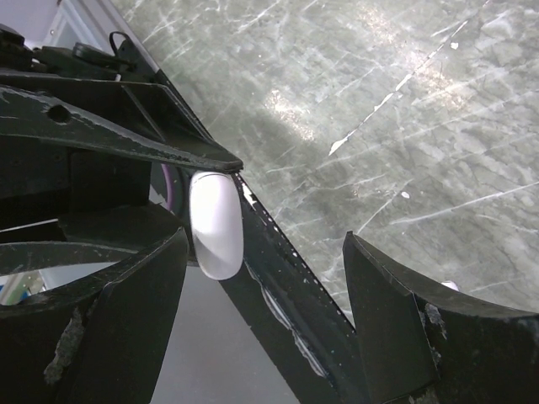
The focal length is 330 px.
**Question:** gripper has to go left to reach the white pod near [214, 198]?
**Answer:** yes

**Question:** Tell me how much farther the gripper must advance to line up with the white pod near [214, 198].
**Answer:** about 1.2cm

